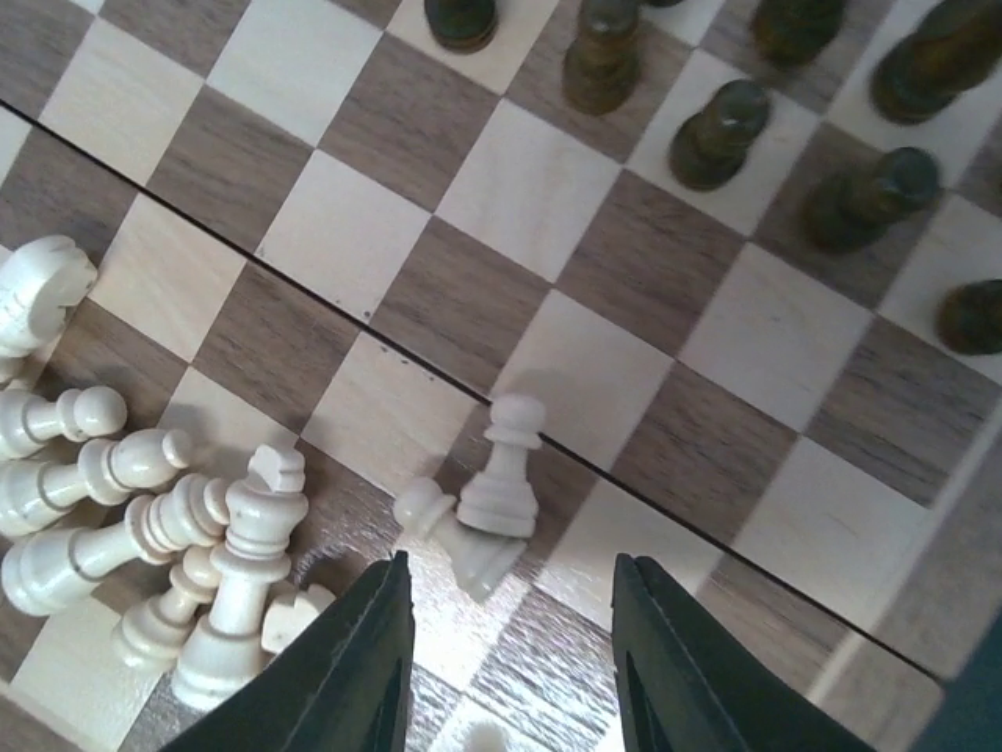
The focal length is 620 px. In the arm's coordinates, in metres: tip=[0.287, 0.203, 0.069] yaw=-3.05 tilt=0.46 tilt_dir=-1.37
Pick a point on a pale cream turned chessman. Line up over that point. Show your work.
Pale cream turned chessman: pixel (39, 489)
Going straight down, the gripper lands at: (518, 549)
Error right in the picture ~ -0.101 m
Error up in the picture ~ 0.010 m
Picture right, in the arm's axes = (cos(yaw), sin(yaw)) = (cos(-3.05), sin(-3.05)) = (-0.996, -0.091)
Picture up, in the arm's axes = (-sin(yaw), cos(yaw)) = (0.091, -0.996)
Move = error right * picture right + error up * picture up = -0.101 * (-0.996, -0.091) + 0.010 * (0.091, -0.996) = (0.102, -0.001) m
New position = tip + move = (0.287, 0.203) + (0.102, -0.001) = (0.389, 0.202) m
Length of the move = sqrt(0.102**2 + (-0.001)**2) = 0.102 m
Lined up before moving (within 0.02 m)? 0.102 >= 0.02, so no
